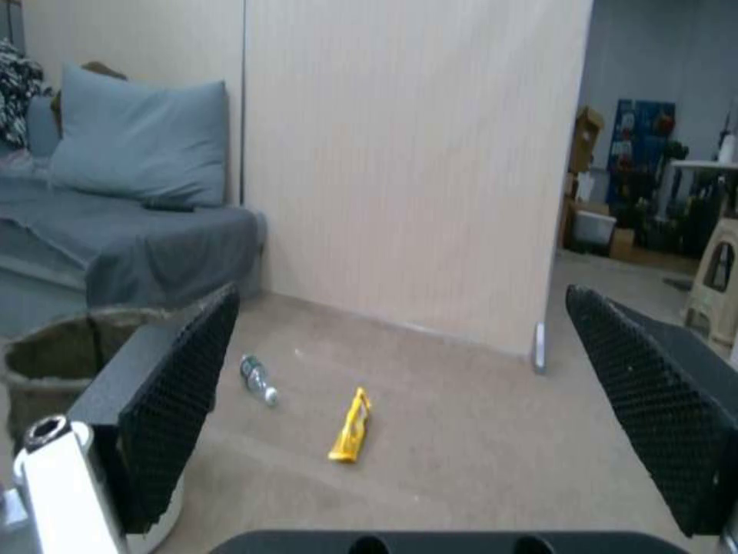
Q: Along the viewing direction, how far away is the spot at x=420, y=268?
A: The distance from the camera to the spot at x=420, y=268 is 60.1 in.
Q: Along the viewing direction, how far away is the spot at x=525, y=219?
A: The distance from the camera to the spot at x=525, y=219 is 54.8 in.
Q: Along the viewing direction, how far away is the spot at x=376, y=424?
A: The distance from the camera to the spot at x=376, y=424 is 38.2 in.
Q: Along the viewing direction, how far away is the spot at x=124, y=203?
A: The distance from the camera to the spot at x=124, y=203 is 54.1 in.
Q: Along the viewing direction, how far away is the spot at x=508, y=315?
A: The distance from the camera to the spot at x=508, y=315 is 57.8 in.
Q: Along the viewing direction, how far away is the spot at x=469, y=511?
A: The distance from the camera to the spot at x=469, y=511 is 29.7 in.
